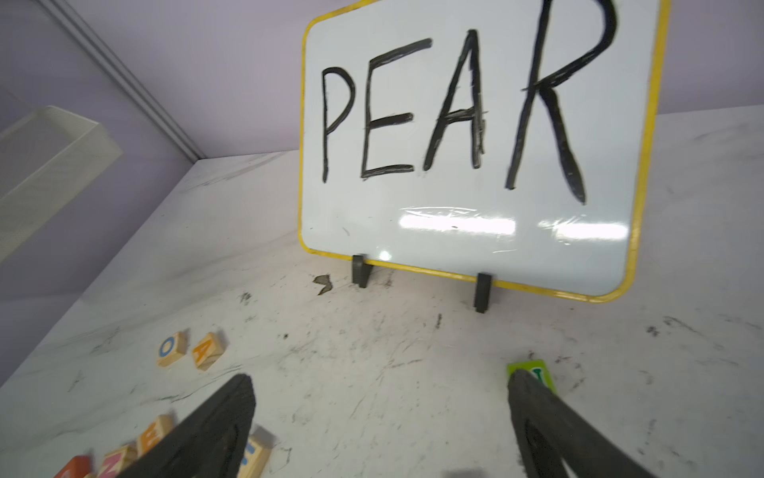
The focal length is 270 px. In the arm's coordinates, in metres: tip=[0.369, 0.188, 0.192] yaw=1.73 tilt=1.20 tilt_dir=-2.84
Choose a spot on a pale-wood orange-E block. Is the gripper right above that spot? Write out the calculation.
Pale-wood orange-E block: pixel (120, 459)
Spot straight below the gripper: (450, 441)
Offset right in the picture: about -0.346 m
Offset up in the picture: about -0.011 m
Picture right, in the arm's axes = (cos(yaw), sin(yaw)) = (cos(1.73), sin(1.73)) = (-0.159, 0.987)
Picture up, in the arm's axes = (-sin(yaw), cos(yaw)) = (-0.987, -0.159)
Move = offset right * picture right + offset up * picture up = -0.346 * (-0.159, 0.987) + (-0.011) * (-0.987, -0.159) = (0.066, -0.340) m
Goal = tip + move = (0.369, 0.188) + (0.066, -0.340) = (0.435, -0.152) m
Distance to move = sqrt(0.066^2 + (-0.340)^2) = 0.346 m
Lined up (within 0.02 m)? 0.346 >= 0.02, so no
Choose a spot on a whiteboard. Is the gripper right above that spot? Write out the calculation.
Whiteboard: pixel (418, 194)
Spot straight below the gripper: (450, 441)
Offset right in the picture: about 0.009 m, after correcting for the viewing angle (in raw pixels, the point is left of the landing spot)
Offset up in the picture: about 0.193 m
Picture right, in the arm's axes = (cos(yaw), sin(yaw)) = (cos(1.73), sin(1.73)) = (-0.159, 0.987)
Picture up, in the arm's axes = (-sin(yaw), cos(yaw)) = (-0.987, -0.159)
Move = offset right * picture right + offset up * picture up = 0.009 * (-0.159, 0.987) + 0.193 * (-0.987, -0.159) = (-0.192, -0.022) m
Goal = tip + move = (0.369, 0.188) + (-0.192, -0.022) = (0.177, 0.166) m
Distance to move = sqrt((-0.192)^2 + (-0.022)^2) = 0.193 m
Lined up (within 0.02 m)? 0.193 >= 0.02, so no
